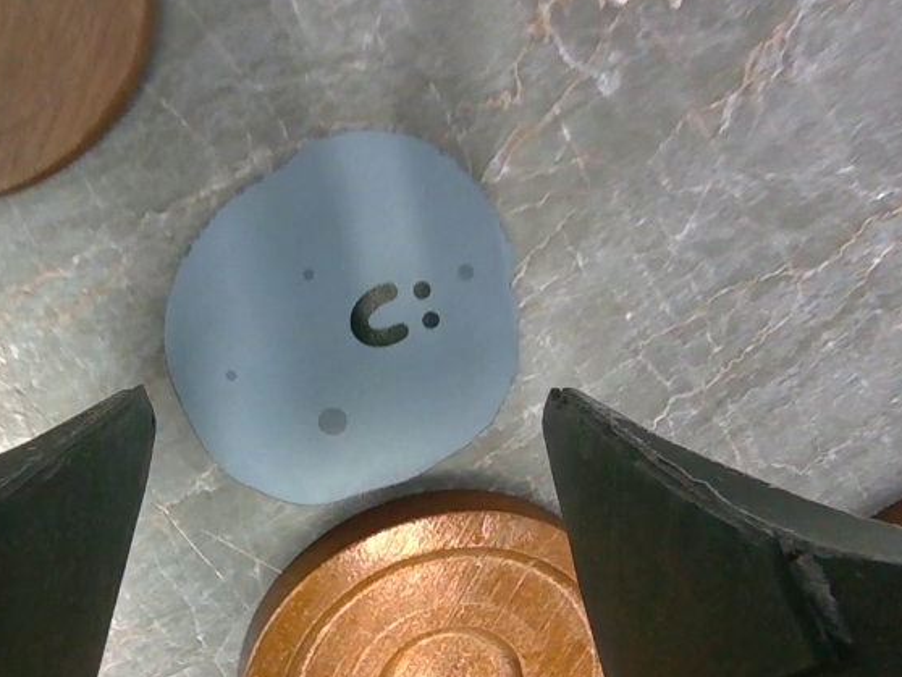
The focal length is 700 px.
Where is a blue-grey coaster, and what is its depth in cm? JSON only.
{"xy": [345, 309], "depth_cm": 15.8}
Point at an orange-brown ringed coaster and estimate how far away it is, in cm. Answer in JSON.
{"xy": [421, 616], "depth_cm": 17.6}
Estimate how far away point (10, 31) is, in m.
0.14
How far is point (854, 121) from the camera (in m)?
0.17
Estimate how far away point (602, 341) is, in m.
0.18
